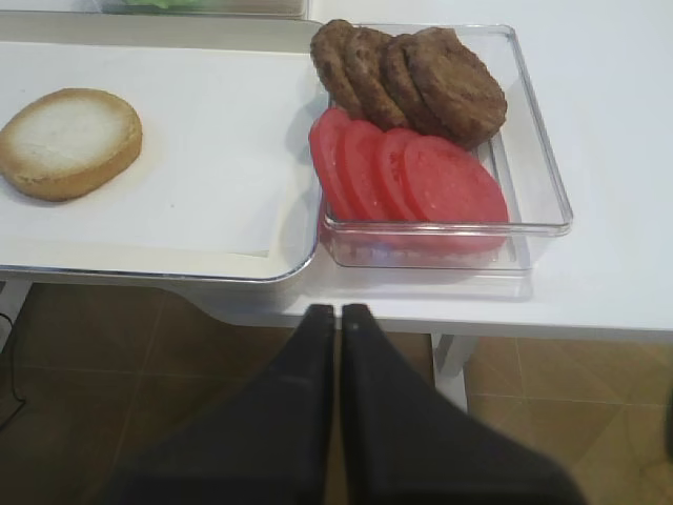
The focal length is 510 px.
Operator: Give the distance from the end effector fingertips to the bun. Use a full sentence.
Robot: The separation between the fingertips and the bun measures 11.9 in.
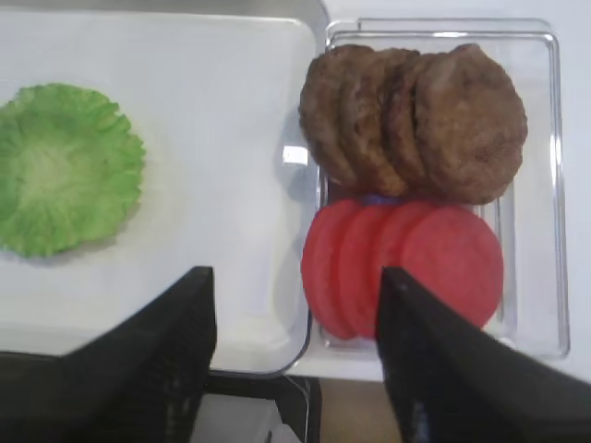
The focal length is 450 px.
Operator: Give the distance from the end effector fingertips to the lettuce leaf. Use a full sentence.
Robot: The separation between the fingertips and the lettuce leaf measures 9.2 in.
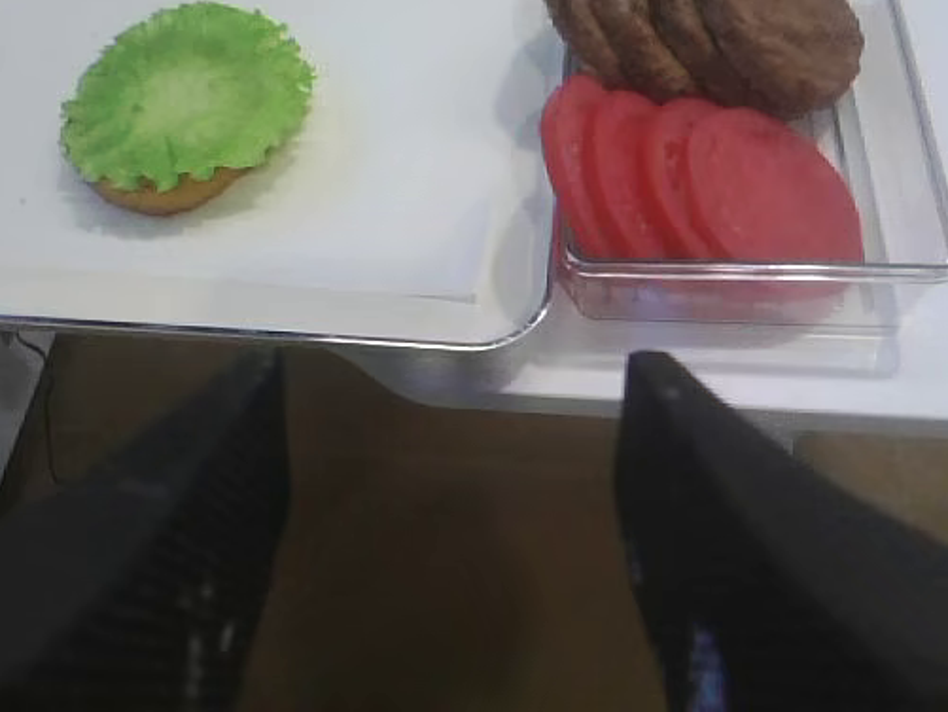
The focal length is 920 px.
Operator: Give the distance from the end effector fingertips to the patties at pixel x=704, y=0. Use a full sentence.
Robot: The separation between the fingertips and the patties at pixel x=704, y=0 measures 11.3 in.
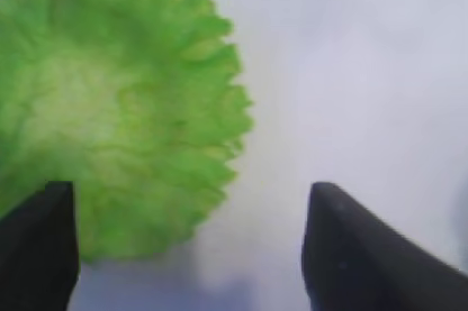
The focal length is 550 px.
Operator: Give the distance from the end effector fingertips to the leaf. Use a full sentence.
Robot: The separation between the fingertips and the leaf measures 3.4 in.
